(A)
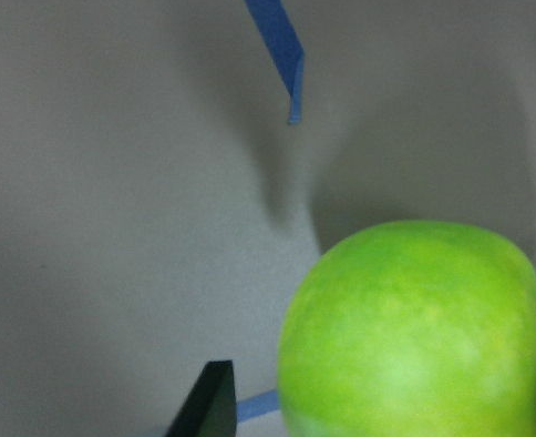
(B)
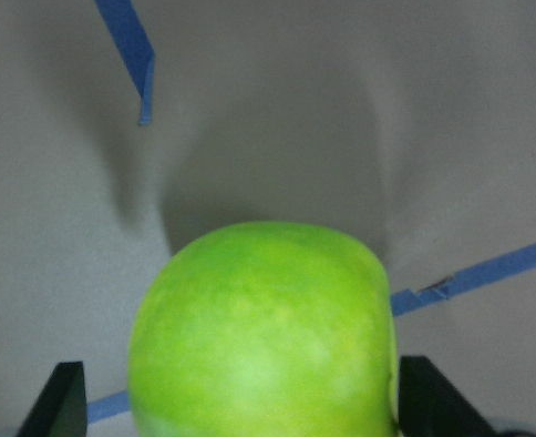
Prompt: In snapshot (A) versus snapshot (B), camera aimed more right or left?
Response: left

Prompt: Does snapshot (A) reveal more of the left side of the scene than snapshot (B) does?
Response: yes

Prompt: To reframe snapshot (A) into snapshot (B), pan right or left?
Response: right

